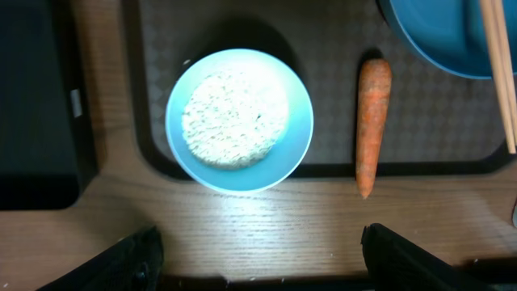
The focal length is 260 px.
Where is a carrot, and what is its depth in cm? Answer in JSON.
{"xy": [376, 72], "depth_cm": 23.2}
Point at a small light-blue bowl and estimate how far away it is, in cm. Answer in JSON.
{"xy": [252, 179], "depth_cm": 24.2}
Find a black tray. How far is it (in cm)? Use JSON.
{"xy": [444, 132], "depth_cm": 28.0}
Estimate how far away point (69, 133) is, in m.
0.211
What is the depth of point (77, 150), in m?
0.220
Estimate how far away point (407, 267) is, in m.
0.065
